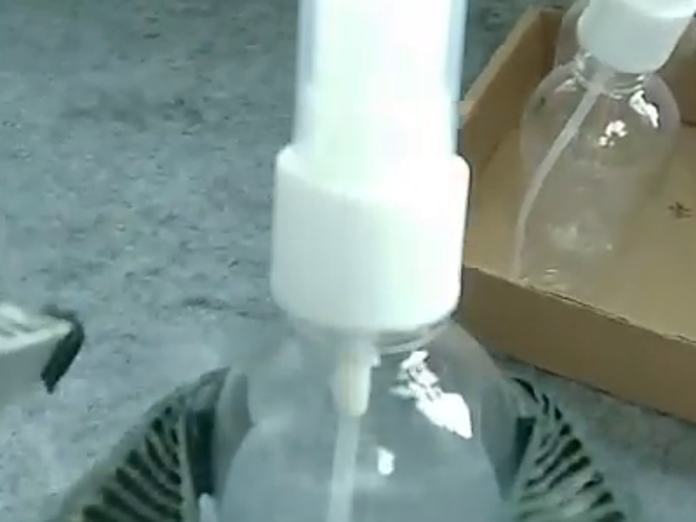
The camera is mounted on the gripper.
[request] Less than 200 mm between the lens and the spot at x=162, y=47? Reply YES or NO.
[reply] NO
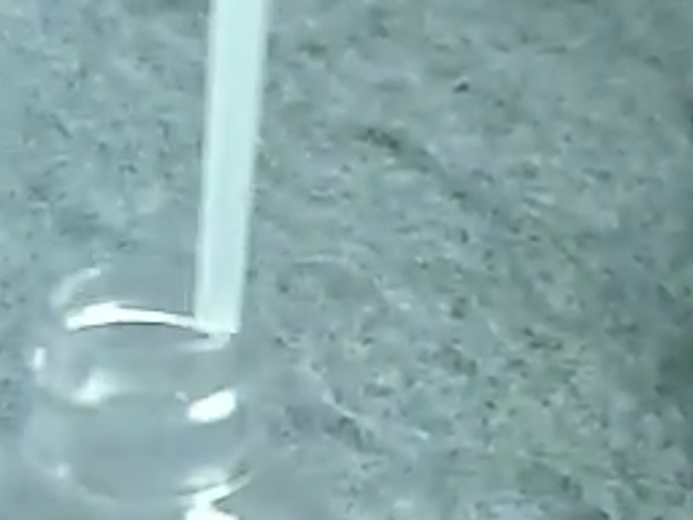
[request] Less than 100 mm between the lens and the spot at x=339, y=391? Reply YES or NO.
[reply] NO
